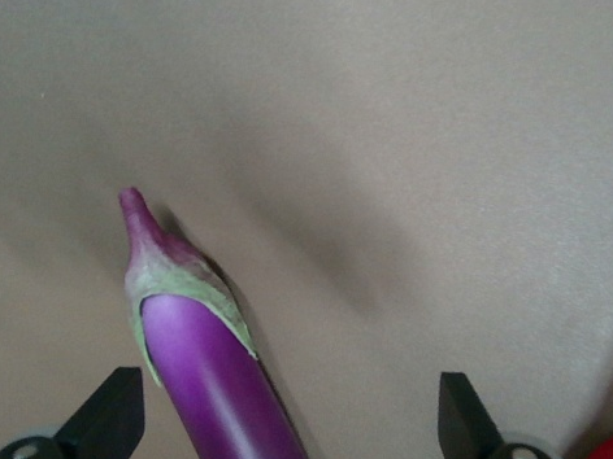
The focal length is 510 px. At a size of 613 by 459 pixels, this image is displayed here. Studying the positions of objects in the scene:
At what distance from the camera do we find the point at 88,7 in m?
0.20

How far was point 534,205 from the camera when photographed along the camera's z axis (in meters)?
0.19

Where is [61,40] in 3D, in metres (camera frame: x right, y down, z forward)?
(-0.097, -0.075, 0.199)

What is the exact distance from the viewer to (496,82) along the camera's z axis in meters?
0.18

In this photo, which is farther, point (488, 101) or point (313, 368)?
point (313, 368)

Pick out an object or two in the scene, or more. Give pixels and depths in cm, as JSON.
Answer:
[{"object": "purple eggplant", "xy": [217, 400], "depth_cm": 17.9}]

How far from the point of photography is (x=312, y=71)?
0.19 meters

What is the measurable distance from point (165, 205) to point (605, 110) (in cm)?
17.2

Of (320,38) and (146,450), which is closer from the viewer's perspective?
(320,38)

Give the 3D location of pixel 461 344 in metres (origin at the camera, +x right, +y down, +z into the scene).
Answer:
(0.063, 0.046, 0.202)

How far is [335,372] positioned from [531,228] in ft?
0.32

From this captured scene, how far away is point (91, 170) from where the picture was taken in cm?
20.9

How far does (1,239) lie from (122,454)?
12.9 centimetres

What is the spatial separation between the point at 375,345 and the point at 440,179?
0.07m

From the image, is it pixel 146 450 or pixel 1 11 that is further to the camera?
pixel 146 450

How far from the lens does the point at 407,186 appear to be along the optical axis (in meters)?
0.19

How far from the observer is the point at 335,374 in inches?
8.38

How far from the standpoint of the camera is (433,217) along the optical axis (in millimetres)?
193
